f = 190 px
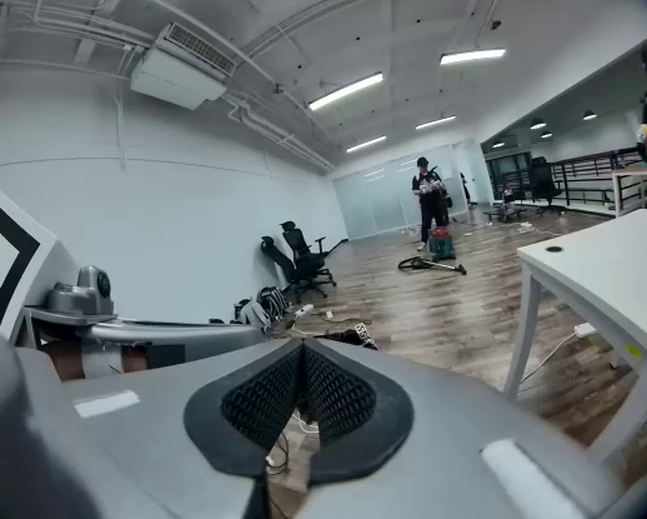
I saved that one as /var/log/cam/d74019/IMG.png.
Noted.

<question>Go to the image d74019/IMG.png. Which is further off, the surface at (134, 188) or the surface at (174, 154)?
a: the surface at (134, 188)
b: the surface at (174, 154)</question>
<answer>b: the surface at (174, 154)</answer>
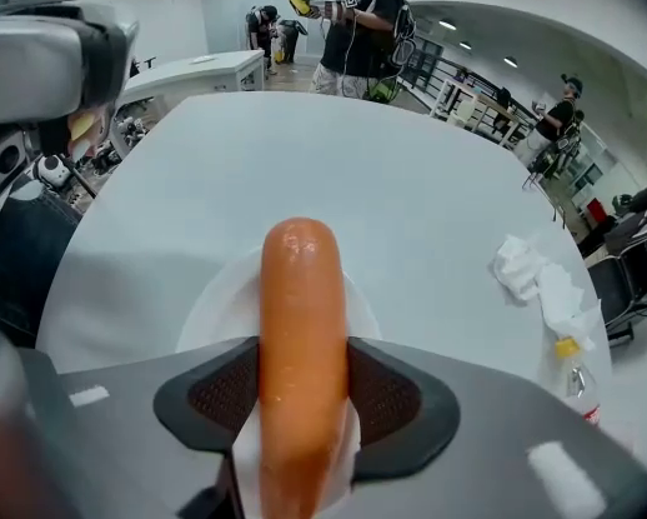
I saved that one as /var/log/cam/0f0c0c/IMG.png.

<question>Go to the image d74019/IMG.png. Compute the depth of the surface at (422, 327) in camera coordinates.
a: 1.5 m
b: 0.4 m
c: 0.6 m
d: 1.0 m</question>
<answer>a: 1.5 m</answer>
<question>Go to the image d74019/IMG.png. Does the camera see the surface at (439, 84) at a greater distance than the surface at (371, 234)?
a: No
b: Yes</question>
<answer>a: No</answer>
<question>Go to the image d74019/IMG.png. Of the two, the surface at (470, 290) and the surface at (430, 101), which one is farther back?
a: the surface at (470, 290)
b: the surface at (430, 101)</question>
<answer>b: the surface at (430, 101)</answer>
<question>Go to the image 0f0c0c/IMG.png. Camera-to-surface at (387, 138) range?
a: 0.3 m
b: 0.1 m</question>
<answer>a: 0.3 m</answer>
